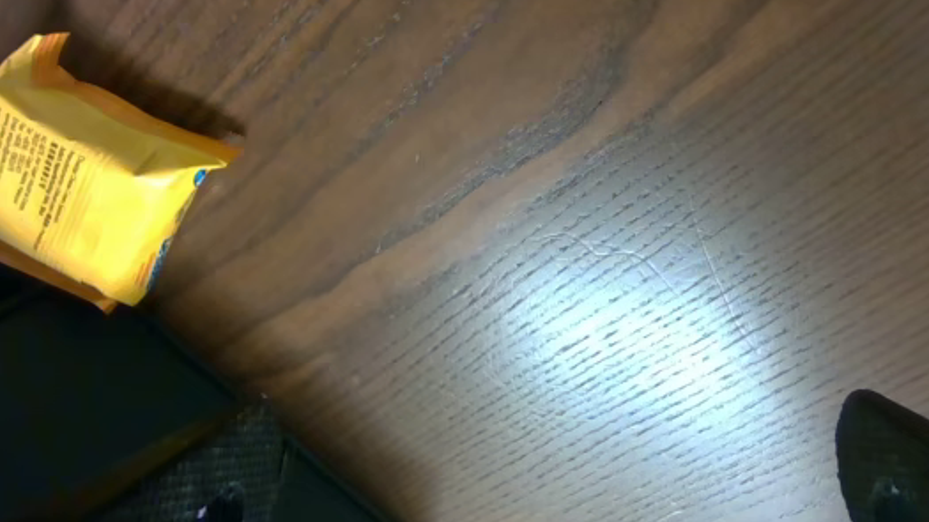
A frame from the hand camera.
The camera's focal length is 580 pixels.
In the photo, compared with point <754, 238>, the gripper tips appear lower.
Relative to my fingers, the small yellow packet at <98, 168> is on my left.
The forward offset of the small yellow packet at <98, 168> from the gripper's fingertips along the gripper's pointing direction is 7.2 centimeters.
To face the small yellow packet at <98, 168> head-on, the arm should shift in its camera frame up.
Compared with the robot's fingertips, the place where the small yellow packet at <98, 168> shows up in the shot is higher.
